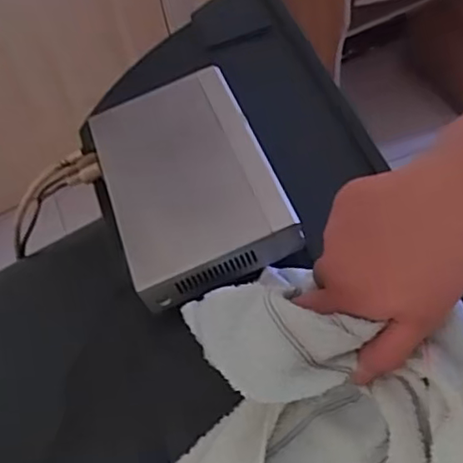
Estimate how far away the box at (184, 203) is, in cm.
47.5
